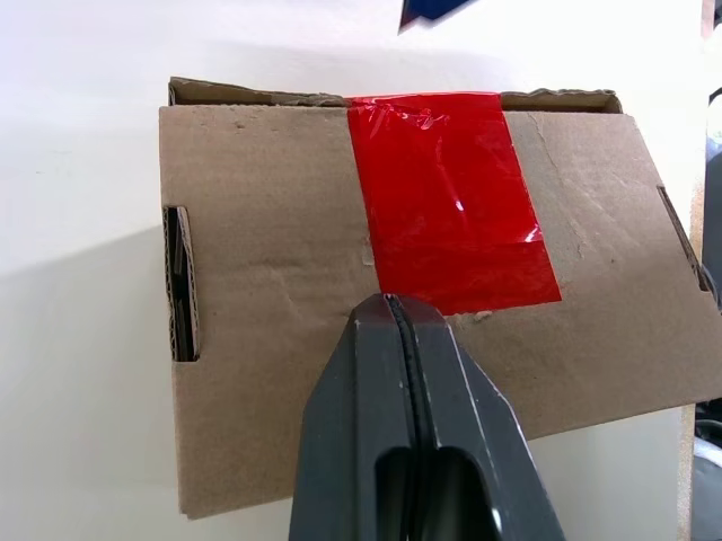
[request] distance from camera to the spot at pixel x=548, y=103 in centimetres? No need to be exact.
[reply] 14 centimetres.
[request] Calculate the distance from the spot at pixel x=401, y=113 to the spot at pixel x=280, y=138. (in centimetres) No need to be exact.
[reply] 3 centimetres.
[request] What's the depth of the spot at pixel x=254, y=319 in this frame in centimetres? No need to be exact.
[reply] 9 centimetres.
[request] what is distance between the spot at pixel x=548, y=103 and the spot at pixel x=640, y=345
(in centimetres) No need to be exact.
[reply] 8 centimetres.
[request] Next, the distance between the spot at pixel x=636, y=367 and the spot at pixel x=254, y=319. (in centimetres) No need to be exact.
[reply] 9 centimetres.
